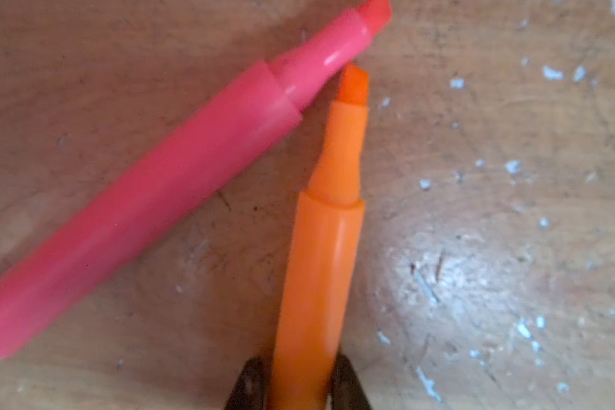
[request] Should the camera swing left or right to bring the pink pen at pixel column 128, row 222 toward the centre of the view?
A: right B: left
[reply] B
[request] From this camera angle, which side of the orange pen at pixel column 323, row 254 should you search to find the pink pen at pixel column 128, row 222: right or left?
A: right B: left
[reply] B
